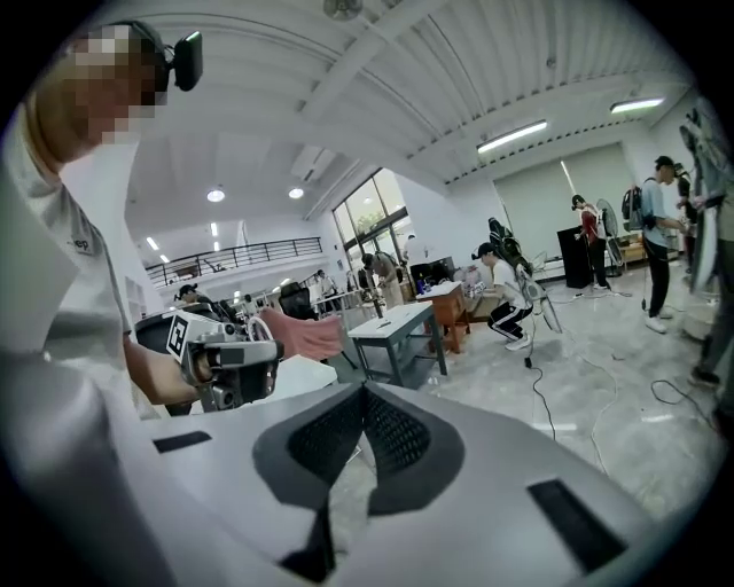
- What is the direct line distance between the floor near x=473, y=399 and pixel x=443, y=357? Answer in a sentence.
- The actual distance between the floor near x=473, y=399 and pixel x=443, y=357 is close to 0.49 metres.
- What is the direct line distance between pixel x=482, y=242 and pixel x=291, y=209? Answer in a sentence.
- The actual distance between pixel x=482, y=242 and pixel x=291, y=209 is close to 7.15 metres.
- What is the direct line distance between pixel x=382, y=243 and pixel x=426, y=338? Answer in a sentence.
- The actual distance between pixel x=382, y=243 and pixel x=426, y=338 is close to 4.85 metres.
